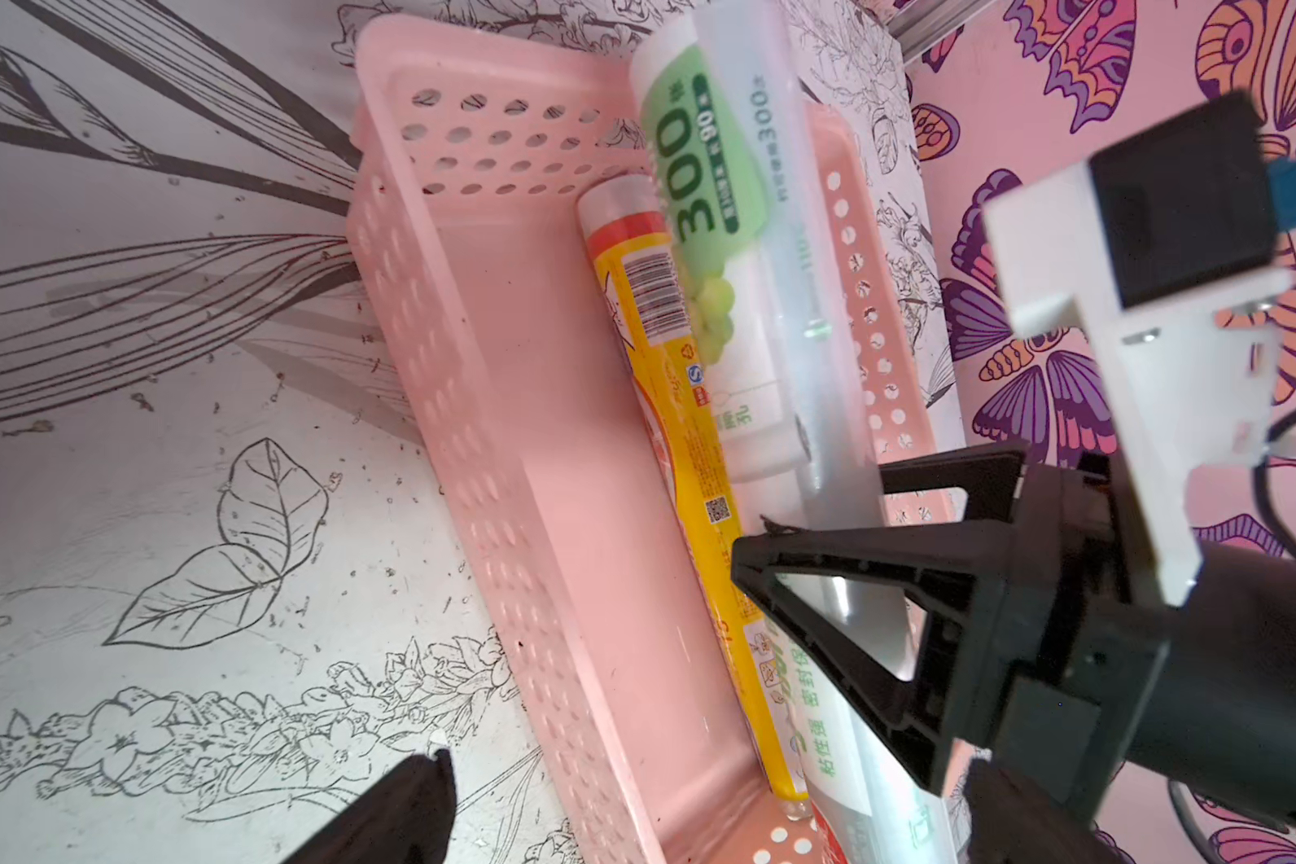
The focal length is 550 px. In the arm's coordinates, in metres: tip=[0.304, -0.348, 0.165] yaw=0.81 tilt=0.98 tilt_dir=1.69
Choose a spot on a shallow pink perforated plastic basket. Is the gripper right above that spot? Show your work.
Shallow pink perforated plastic basket: at (489, 116)
Going straight down, the gripper lands at: (431, 696)
Error right in the image ≈ -0.022 m (measured parallel to the ground, though from here the point appears right of the landing spot)
Error up in the image ≈ 0.172 m
Image right, in the arm's axes = (cos(yaw), sin(yaw)) = (cos(0.81), sin(0.81)) = (0.689, 0.724)
Image up, in the arm's axes = (-sin(yaw), cos(yaw)) = (-0.724, 0.689)
Move = error right * image right + error up * image up = -0.022 * (0.689, 0.724) + 0.172 * (-0.724, 0.689) = (-0.140, 0.103) m
New position = tip + move = (0.304, -0.348) + (-0.140, 0.103) = (0.164, -0.245) m
Length of the move = sqrt((-0.140)^2 + 0.103^2) = 0.174 m
Lined up (within 0.02 m)? 0.174 >= 0.02, so no
